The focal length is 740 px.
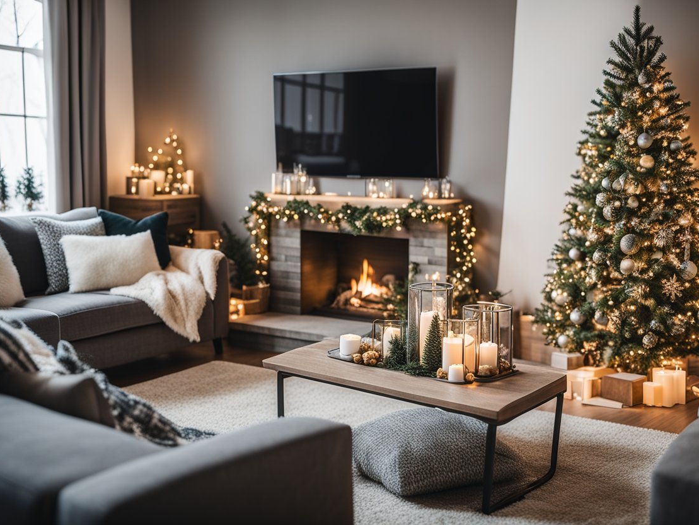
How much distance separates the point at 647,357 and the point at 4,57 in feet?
16.3

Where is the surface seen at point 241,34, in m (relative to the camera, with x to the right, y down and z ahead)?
(-0.87, -1.82, 5.92)

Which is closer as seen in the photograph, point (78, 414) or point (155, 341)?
point (78, 414)

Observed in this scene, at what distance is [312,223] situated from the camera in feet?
17.8

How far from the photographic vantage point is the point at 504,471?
2.88 metres

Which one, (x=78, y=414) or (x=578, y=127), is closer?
(x=78, y=414)

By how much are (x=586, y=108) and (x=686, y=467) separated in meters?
3.23

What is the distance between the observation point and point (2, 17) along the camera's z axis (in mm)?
5521

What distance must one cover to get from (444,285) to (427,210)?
193 cm

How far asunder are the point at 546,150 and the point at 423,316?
2.24 m

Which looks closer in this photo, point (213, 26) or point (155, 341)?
point (155, 341)

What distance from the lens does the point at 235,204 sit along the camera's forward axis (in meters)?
6.09

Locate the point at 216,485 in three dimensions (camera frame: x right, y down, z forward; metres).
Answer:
(-0.26, 0.44, 1.46)

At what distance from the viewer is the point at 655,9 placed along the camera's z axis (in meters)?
4.35

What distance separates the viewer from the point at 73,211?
16.3ft

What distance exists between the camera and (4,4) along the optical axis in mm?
5513

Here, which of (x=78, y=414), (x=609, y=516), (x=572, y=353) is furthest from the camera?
(x=572, y=353)

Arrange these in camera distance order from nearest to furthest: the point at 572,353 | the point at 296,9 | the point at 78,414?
1. the point at 78,414
2. the point at 572,353
3. the point at 296,9

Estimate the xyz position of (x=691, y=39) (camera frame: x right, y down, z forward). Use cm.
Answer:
(199, -130, 428)

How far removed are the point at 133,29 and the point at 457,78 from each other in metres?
3.02

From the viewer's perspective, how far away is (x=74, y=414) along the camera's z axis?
68.3 inches

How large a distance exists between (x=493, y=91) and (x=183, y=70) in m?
2.74

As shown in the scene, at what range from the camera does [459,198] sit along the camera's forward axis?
5.12 meters
